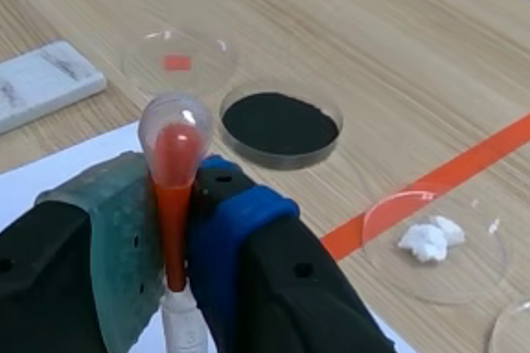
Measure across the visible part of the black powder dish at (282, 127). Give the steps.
Physical size ≈ 8.9 cm
Edges: (221, 125), (341, 125)
Size in the image = 341 - 221 = 120 px
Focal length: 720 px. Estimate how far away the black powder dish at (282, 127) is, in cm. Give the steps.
Distance from the camera = focal length * physical size / size in the image = 720 * 8.9 / 120 = 53.4 cm
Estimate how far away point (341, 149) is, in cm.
51.9
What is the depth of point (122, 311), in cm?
10.9
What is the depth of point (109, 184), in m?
0.108
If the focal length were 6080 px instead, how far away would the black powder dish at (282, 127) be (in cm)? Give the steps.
Distance from the camera = focal length * physical size / size in the image = 6080 * 8.9 / 120 = 450.9 cm
